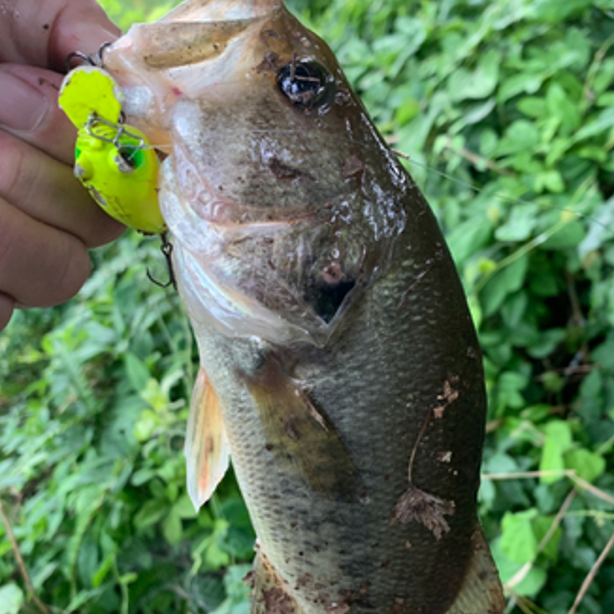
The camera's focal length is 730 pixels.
Tell me how far into the scene the chartreuse lure located at (112, 151) sits, measured from the camera. Tell me briefly.
Answer:
Maybe 20.1 cm.
Tell me how far into the scene the surface at (144, 85) sits, measured from the camera. Tell me briefly.
Answer:
Maybe 21.1 cm.
Tell me how far into the scene the surface at (349, 545) sits, measured from the camera. Tell me briefly.
Answer:
Maybe 23.6 cm.
Tell me how far into the scene the surface at (375, 481) sits, measured from the camera. Tell me briefly.
Answer:
Maybe 22.8 cm.
Tell me how far into the scene the surface at (338, 460) sits, measured from the camera. Tell me briefly.
Answer:
Maybe 22.7 cm.
